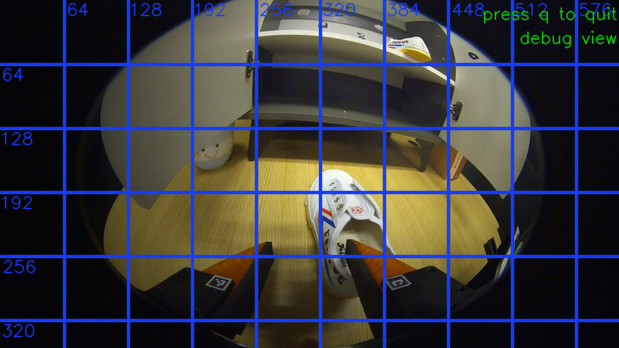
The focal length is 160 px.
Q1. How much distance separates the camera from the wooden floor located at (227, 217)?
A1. Approximately 0.212 m

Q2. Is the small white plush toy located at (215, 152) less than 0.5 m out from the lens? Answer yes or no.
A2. Yes

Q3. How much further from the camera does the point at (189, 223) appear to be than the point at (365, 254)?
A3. Approximately 0.075 m

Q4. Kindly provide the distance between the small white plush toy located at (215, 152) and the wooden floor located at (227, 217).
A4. Approximately 0.150 m

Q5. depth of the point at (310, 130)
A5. Approximately 0.491 m

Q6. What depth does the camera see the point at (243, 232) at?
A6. Approximately 0.197 m

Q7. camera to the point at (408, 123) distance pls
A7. Approximately 0.331 m

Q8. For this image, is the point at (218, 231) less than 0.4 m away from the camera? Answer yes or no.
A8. Yes

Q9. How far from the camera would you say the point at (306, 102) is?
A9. Approximately 0.349 m

